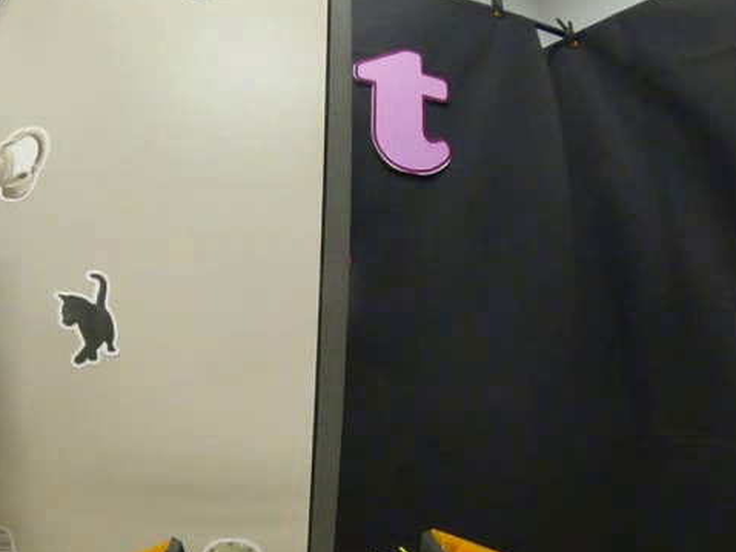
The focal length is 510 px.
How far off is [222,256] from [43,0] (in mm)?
254

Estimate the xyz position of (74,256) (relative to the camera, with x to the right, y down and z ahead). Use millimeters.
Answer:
(-159, -15, 233)

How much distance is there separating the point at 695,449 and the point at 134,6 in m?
1.01

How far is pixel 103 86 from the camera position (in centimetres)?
24.7

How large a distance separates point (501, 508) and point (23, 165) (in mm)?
1029

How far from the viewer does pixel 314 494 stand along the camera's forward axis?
28.5 cm

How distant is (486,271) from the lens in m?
0.93

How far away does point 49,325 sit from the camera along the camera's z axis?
0.22 m

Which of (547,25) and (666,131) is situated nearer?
(666,131)

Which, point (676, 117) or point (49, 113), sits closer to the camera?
point (49, 113)

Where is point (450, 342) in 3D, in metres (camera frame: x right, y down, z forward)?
(0.157, 0.137, 0.900)

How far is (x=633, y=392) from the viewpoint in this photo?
2.688ft

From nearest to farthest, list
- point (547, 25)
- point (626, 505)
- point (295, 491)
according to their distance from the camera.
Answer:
point (295, 491)
point (626, 505)
point (547, 25)

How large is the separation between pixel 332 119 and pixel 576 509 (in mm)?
971

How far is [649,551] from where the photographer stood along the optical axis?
0.68 meters

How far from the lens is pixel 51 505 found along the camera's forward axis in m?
0.21

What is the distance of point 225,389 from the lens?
0.26 m

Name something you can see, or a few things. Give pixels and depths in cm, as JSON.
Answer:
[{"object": "shoe cabinet", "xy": [108, 285], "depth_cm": 24.0}]
